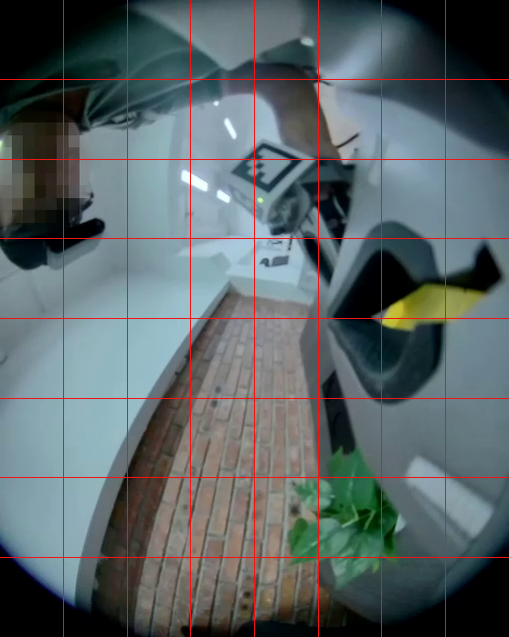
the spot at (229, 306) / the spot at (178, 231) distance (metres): 1.1
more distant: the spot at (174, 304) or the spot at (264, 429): spot at (174, 304)
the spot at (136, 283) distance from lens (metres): 1.3
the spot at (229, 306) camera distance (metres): 1.3
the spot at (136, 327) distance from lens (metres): 0.8
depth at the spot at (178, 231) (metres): 1.5
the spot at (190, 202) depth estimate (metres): 3.0
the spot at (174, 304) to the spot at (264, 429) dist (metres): 1.0
